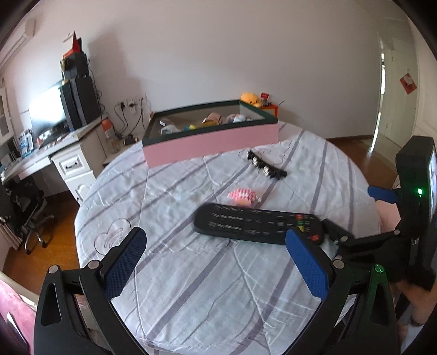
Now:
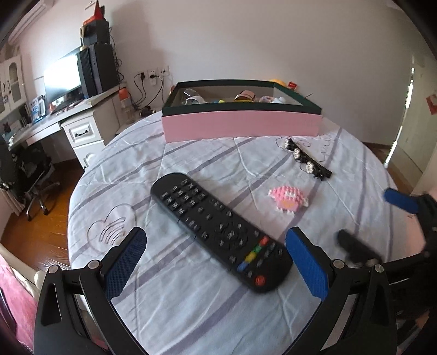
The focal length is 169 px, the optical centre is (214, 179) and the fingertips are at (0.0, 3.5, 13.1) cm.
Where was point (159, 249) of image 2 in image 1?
[149, 245]
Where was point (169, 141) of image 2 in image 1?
[150, 166]
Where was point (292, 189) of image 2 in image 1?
[245, 190]
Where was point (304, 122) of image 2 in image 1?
[264, 133]
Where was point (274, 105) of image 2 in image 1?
[235, 124]
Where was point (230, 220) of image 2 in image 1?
[199, 219]
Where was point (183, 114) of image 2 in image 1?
[160, 143]
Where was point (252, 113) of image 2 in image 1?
[216, 133]
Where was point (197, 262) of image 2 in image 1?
[176, 250]
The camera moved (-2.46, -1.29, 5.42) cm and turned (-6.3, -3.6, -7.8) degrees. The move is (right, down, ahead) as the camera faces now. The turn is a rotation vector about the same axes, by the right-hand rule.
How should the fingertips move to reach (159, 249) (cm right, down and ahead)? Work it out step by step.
Match in image 1: (149, 245)
Lens distortion: significant, but it mostly cancels in the depth
Without the rotation = (149, 245) rotated by (6.3, 3.6, 7.8) degrees = (156, 215)
Disparity in y = 215 - 249 = -34 px
Pixels from centre = 215 - 179 = 36 px
Depth = (focal length * move down - pixels from centre * move ahead) / disparity = (169 * (-1.29) - 36 * 5.42) / (-34) = (-218.01 - 195.12) / (-34) = -413.13 / (-34) = 12.2 cm
Right of the camera: about -4.4 cm
Down from the camera: about 5.6 cm
Offset = (right, down, depth) - fingertips = (-4.4, 5.6, 12.2) - (0.0, 3.5, 13.1) = (-4.4, 2.1, -0.9) cm
Between the fingers? no
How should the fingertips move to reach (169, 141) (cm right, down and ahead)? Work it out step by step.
Match in image 1: (150, 166)
Lens distortion: small
Without the rotation = (150, 166) rotated by (6.3, 3.6, 7.8) degrees = (164, 140)
Disparity in x = 164 - 169 = -5 px, too small to triangulate
Depth by eye: about 26.4 cm
Right of the camera: about -7.4 cm
Down from the camera: about -6.3 cm
Offset = (right, down, depth) - fingertips = (-7.4, -6.3, 26.4) - (0.0, 3.5, 13.1) = (-7.4, -9.8, 13.3) cm
Between the fingers? no
